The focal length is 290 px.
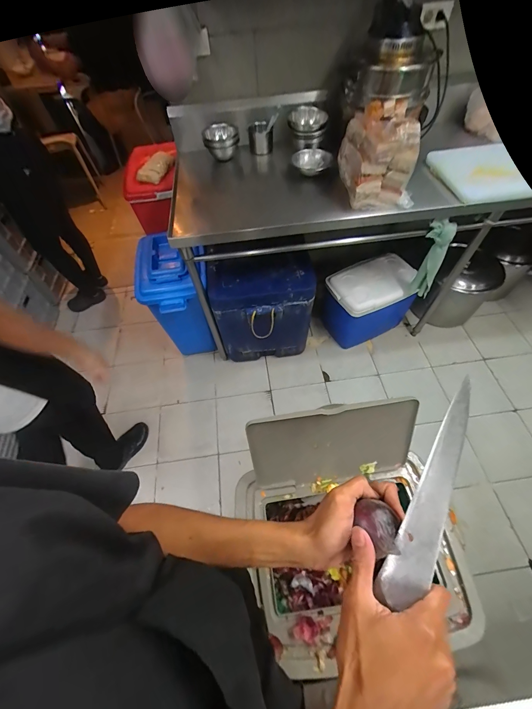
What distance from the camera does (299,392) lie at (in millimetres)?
1540

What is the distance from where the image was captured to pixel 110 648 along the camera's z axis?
7.51 inches

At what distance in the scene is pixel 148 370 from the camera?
169.2cm

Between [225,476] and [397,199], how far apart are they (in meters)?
1.307

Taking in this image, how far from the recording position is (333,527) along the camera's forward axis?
0.292 meters

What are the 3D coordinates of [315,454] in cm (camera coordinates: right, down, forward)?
(11.3, 23.0, 66.6)

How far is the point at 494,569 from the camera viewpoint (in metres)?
1.093

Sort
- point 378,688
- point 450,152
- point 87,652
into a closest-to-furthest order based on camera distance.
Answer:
point 87,652, point 378,688, point 450,152

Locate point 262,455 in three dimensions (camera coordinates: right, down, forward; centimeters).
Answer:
(-0.8, 22.8, 65.3)

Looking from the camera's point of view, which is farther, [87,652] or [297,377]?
[297,377]

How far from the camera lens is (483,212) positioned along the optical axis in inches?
40.51

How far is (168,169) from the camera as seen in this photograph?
1.321m

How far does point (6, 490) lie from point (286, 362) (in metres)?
1.466

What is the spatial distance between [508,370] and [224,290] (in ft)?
5.045

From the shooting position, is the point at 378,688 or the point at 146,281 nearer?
the point at 378,688

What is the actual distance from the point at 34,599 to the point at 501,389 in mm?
1905

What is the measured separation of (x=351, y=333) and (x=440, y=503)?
52.33 inches

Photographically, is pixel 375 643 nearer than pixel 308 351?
Yes

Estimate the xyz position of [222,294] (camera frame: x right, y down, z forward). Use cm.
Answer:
(-18.3, -25.2, 121.2)

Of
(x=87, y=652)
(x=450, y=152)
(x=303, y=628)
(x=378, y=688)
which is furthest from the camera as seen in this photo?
(x=450, y=152)

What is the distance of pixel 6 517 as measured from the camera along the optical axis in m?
0.173

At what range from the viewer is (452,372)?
154.2 cm

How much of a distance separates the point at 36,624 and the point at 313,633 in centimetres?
60.1
